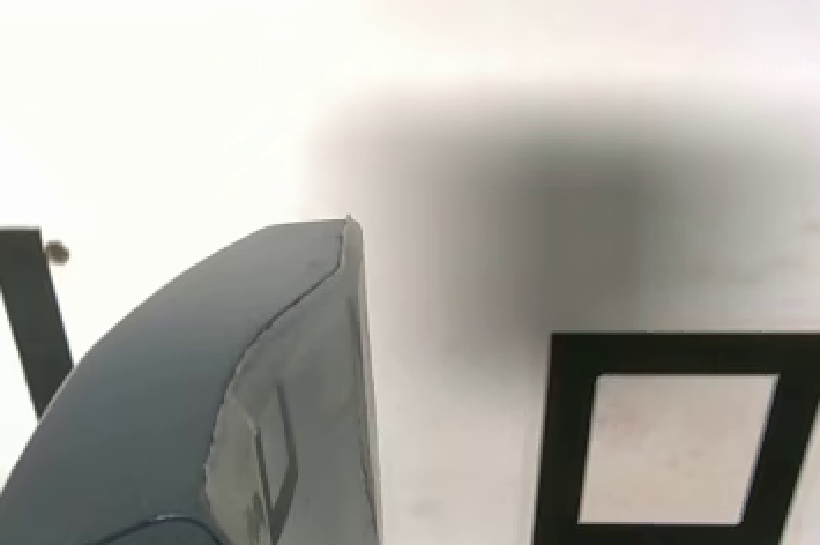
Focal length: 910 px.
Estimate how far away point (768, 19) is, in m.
0.252
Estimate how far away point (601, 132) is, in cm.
27.1
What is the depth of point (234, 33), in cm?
26.3
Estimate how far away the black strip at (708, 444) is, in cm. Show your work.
True size ~ 9.5 cm
Endpoints: (543, 444), (807, 444)
Apparent size = 807 - 543 = 264 px
Distance = focal length * true size / apparent size = 910 * 9.5 / 264 = 32.7 cm
